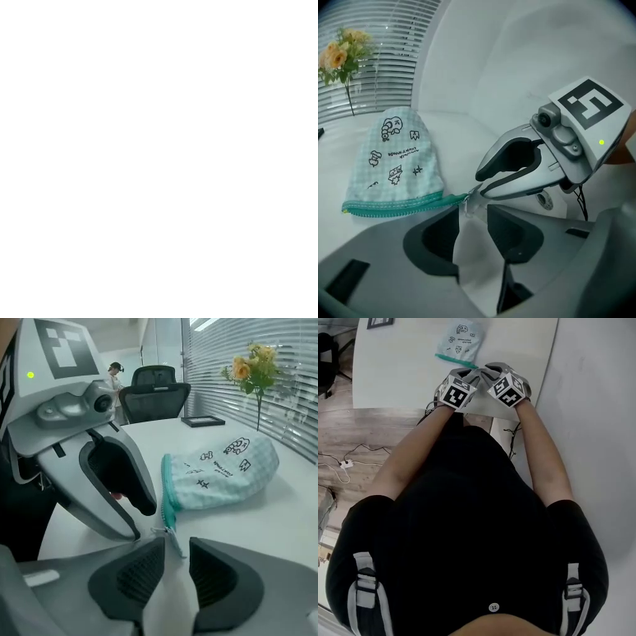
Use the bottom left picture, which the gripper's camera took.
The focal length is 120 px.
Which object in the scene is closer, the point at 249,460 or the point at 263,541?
the point at 263,541

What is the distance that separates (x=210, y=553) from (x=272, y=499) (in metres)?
0.171

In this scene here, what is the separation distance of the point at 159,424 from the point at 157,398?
0.479m

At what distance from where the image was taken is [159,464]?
0.263 meters

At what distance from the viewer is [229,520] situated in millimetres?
143

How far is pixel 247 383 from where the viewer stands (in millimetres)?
258

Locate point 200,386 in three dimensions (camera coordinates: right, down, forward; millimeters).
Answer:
(283, -670, 763)

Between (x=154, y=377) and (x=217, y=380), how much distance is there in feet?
1.350

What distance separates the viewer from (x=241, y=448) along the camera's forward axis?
0.170 m

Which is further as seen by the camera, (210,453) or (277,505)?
(210,453)

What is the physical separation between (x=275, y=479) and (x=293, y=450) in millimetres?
239

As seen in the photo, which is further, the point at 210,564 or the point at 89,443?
the point at 89,443

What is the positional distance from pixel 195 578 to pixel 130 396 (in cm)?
99.0

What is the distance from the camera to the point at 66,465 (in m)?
0.077

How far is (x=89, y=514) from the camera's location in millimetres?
78

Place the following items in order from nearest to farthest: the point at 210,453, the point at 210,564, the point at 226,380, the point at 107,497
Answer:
the point at 210,564, the point at 107,497, the point at 210,453, the point at 226,380

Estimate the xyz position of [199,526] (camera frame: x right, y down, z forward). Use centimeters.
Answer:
(4.9, 6.3, 14.5)

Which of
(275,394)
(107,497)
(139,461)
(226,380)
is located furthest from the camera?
(226,380)

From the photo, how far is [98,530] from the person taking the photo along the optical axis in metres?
0.089

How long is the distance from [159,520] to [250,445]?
0.577 ft

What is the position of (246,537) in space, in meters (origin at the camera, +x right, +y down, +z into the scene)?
(0.103, 0.075, 0.121)

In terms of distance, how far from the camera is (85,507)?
0.077m

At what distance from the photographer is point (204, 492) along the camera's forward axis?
16.1 centimetres
